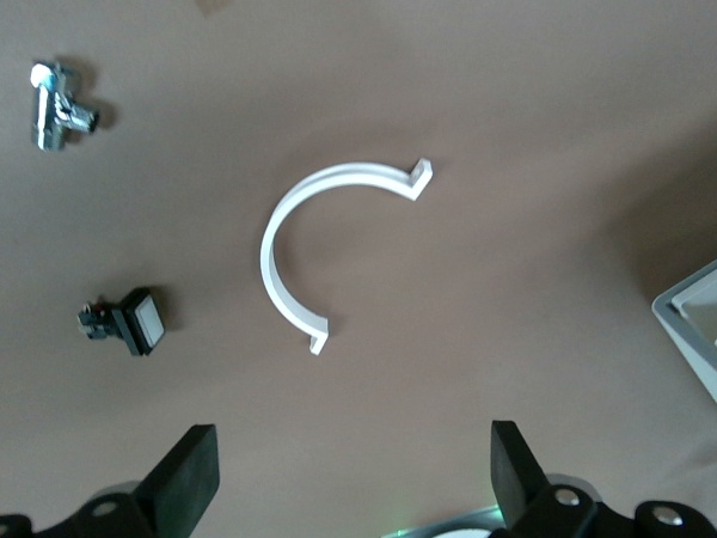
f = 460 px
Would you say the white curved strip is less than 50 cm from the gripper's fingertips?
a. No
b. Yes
b
